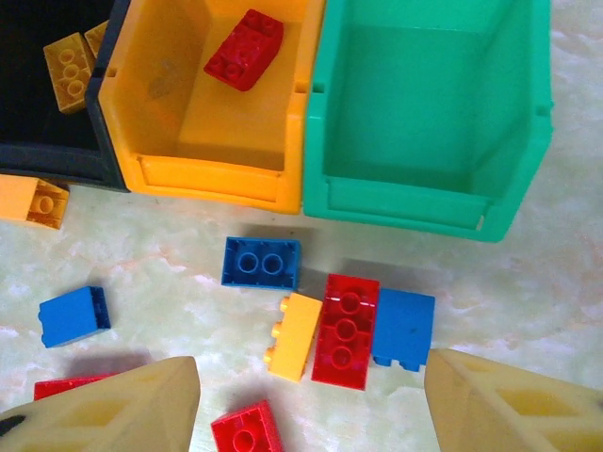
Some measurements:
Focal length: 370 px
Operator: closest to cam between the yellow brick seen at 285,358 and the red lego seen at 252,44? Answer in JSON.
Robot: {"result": "yellow brick"}
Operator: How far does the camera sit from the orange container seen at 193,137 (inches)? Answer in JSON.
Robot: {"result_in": 11.1}
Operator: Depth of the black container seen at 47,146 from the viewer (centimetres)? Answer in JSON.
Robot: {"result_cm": 24.8}
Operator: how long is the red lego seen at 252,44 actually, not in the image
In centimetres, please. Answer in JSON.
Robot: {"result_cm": 6.3}
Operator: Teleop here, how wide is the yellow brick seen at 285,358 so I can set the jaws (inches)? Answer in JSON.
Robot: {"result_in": 0.9}
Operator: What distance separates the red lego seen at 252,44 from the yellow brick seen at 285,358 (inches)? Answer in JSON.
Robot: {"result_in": 8.8}
